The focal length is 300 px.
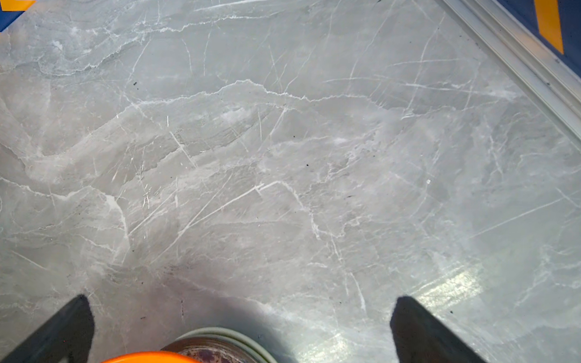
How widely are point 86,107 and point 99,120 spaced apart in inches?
1.14

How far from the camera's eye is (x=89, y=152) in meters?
0.322

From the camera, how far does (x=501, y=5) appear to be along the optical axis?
300 millimetres

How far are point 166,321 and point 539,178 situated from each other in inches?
13.02

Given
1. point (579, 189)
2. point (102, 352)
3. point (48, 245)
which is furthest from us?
point (48, 245)

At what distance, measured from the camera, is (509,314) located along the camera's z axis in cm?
24.8

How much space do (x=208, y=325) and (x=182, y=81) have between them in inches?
9.21

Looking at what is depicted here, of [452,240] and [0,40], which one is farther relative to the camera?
[0,40]

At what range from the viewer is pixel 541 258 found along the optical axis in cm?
24.8

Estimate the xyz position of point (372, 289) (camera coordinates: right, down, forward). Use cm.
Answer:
(6.2, 7.9, 26.2)

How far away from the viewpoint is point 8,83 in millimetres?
357

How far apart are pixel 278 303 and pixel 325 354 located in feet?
0.164

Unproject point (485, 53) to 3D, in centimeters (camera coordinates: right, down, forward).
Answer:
(16.1, -10.3, 26.6)

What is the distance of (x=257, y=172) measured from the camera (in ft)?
0.940

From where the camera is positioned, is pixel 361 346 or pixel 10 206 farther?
pixel 10 206

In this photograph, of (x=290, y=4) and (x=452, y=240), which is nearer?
(x=452, y=240)

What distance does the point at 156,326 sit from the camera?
0.288 meters

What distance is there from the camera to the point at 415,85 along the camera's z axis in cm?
27.1

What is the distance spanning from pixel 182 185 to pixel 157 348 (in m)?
0.146

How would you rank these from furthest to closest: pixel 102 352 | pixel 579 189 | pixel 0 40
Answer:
pixel 0 40 → pixel 102 352 → pixel 579 189

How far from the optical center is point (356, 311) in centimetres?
26.3

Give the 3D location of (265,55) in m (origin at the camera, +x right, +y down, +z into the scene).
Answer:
(-0.027, -0.124, 0.297)

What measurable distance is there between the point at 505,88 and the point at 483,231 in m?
0.108
